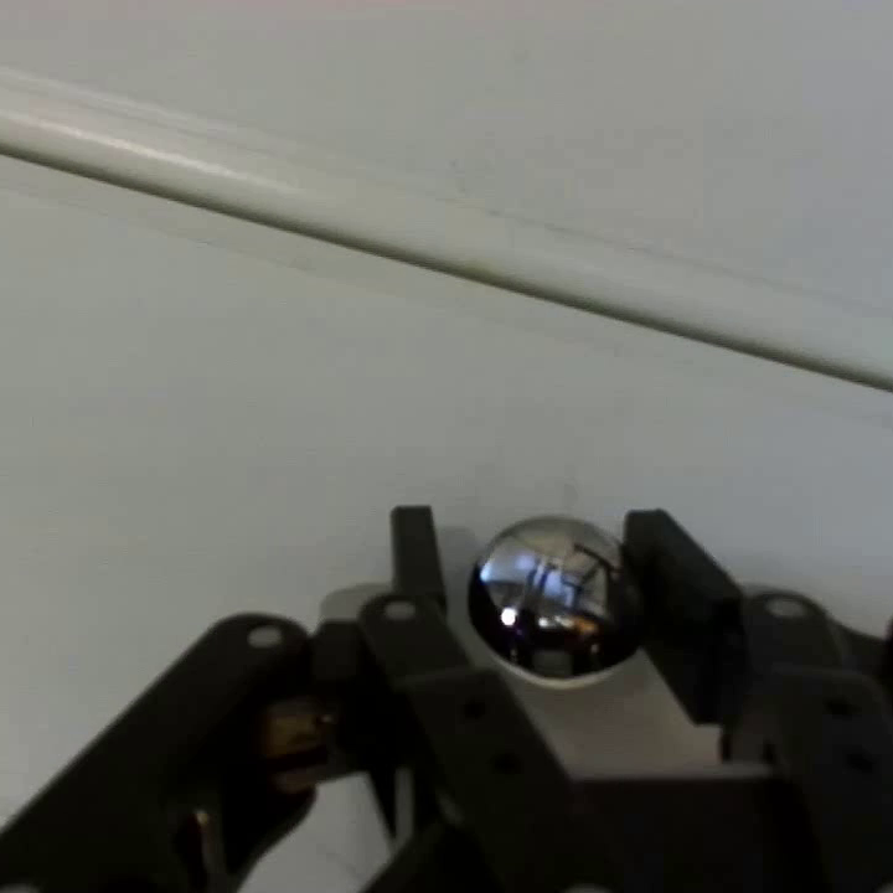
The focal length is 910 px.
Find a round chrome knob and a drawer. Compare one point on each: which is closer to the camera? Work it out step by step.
Round chrome knob: at (556, 599), depth: about 15.8 cm
Drawer: at (68, 373), depth: about 19.3 cm
Comparison: 15.8 < 19.3
Answer: round chrome knob
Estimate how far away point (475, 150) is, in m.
0.213
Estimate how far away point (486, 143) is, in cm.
21.4
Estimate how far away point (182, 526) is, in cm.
18.0
